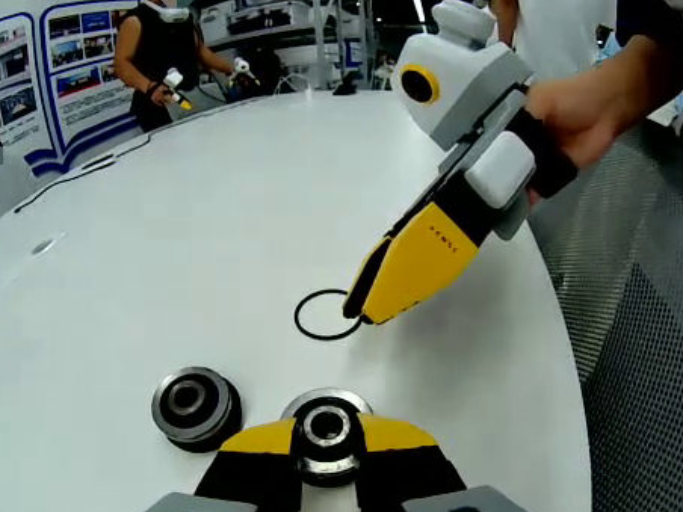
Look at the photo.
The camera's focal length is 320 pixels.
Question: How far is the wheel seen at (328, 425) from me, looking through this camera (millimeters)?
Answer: 120 mm

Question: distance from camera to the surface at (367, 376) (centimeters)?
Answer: 16.1 cm

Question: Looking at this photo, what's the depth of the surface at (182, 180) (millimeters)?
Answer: 448 mm

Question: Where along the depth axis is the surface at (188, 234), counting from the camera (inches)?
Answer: 11.8 in

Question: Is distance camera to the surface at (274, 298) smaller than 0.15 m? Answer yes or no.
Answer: no

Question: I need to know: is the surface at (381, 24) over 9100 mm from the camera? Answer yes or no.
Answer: no

